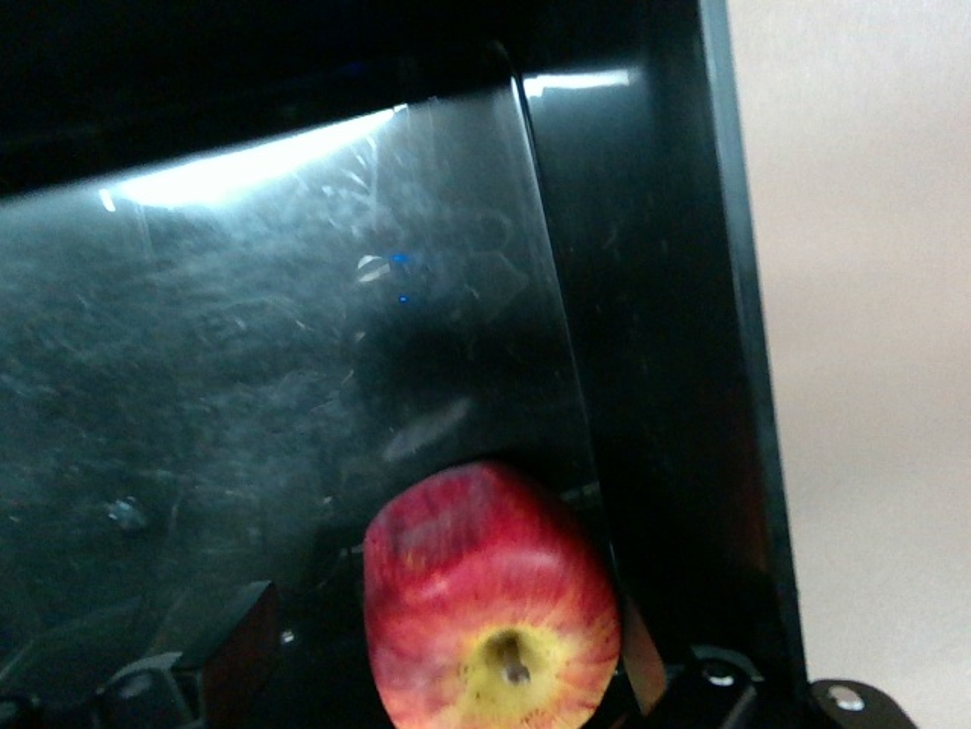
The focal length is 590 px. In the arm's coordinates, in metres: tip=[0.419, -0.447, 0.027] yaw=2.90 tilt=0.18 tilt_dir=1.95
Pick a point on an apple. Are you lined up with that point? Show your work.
Apple: pixel (493, 621)
Where the gripper would land: (453, 593)
Error right in the image ≈ 0.009 m
Error up in the image ≈ 0.009 m (measured parallel to the ground, though from here the point appears below the landing spot)
Image right, in the arm's axes = (cos(yaw), sin(yaw)) = (cos(2.90), sin(2.90)) = (-0.971, 0.239)
Image up, in the arm's axes = (-sin(yaw), cos(yaw)) = (-0.239, -0.971)
Move = error right * image right + error up * image up = 0.009 * (-0.971, 0.239) + 0.009 * (-0.239, -0.971) = (-0.011, -0.007) m
Goal = tip + move = (0.419, -0.447) + (-0.011, -0.007) = (0.408, -0.454) m
Length of the move = sqrt((-0.011)^2 + (-0.007)^2) = 0.013 m
Lined up (within 0.02 m)? 0.013 < 0.02, so yes
